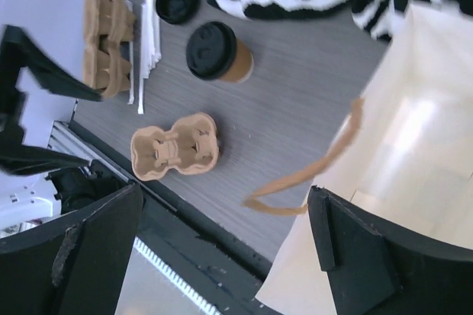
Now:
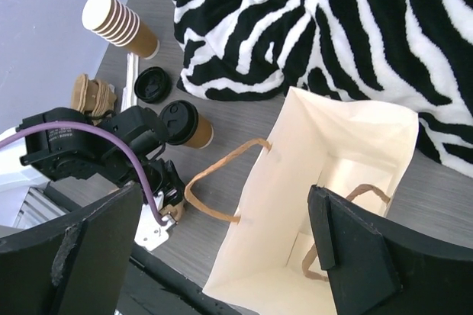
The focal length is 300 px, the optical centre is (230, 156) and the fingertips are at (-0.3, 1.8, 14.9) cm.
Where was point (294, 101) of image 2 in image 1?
[407, 29]
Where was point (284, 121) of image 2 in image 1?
[384, 67]
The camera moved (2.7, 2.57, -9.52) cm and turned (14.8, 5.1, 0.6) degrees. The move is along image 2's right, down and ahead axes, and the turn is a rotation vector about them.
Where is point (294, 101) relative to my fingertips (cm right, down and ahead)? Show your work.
In image 1: (407, 29)
Lens distortion: small
Without the rotation = (407, 29) rotated by (-14.8, -5.1, -0.6) degrees = (361, 115)
Parallax in x = 361 - 294 = 67 px
Pixels from centre = 361 - 230 = 131 px
Depth = (focal length × move right - pixels from centre × move ahead) / parallax = (300 × 2.7 - 131 × (-9.52)) / 67 = (810 - (-1247.12)) / 67 = 2057.12 / 67 = 30.7 cm
Right of the camera = (x - centre x) × depth / focal length = (294 - 230) × 30.7 / 300 = 6.5 cm
Down from the camera = (y - centre y) × depth / focal length = (101 - 156) × 30.7 / 300 = -5.6 cm
From the fingertips = (right, down, depth) - fingertips = (6.5, -5.6, 30.7) - (-0.3, 1.8, 14.9) = (6.8, -7.4, 15.8) cm
Between the fingers? no
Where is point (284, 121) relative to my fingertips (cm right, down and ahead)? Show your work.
In image 1: (384, 67)
Lens distortion: small
Without the rotation = (384, 67) rotated by (-14.8, -5.1, -0.6) degrees = (346, 148)
Parallax in x = 346 - 284 = 62 px
Pixels from centre = 346 - 230 = 116 px
Depth = (focal length × move right - pixels from centre × move ahead) / parallax = (300 × 2.7 - 116 × (-9.52)) / 62 = (810 - (-1104.32)) / 62 = 1914.32 / 62 = 30.9 cm
Right of the camera = (x - centre x) × depth / focal length = (284 - 230) × 30.9 / 300 = 5.6 cm
Down from the camera = (y - centre y) × depth / focal length = (121 - 156) × 30.9 / 300 = -3.6 cm
From the fingertips = (right, down, depth) - fingertips = (5.6, -3.6, 30.9) - (-0.3, 1.8, 14.9) = (5.9, -5.4, 16.0) cm
Between the fingers? no
